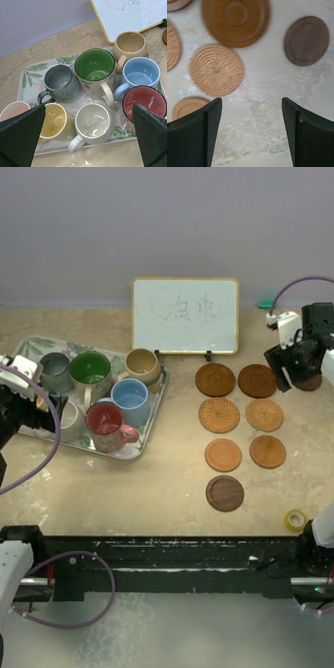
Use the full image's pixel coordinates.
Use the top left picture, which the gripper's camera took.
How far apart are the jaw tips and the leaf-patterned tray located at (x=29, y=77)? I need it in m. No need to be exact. about 0.43 m
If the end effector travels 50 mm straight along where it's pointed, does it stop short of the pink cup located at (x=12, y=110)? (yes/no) yes
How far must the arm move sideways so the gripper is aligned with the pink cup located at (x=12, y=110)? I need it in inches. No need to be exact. left 8 in
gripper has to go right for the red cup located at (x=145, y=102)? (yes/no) yes
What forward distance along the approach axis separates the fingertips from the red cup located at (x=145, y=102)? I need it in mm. about 110 mm
